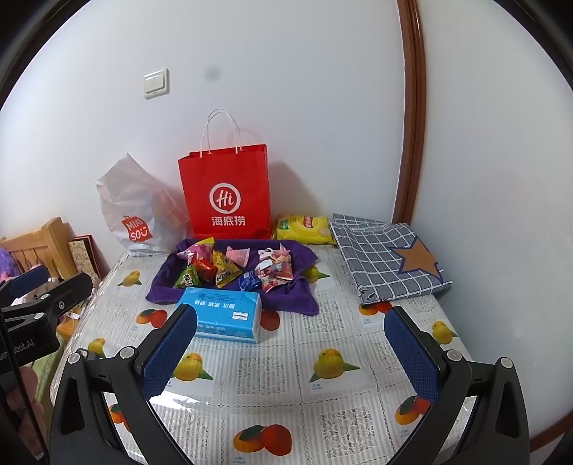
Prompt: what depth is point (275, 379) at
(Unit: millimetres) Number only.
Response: 304

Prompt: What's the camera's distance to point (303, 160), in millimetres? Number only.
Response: 630

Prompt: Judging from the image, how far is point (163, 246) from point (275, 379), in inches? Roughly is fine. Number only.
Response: 19

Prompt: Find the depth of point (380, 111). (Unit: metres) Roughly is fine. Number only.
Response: 0.56

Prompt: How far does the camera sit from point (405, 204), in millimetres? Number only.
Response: 686

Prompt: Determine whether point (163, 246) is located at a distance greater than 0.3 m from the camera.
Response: yes

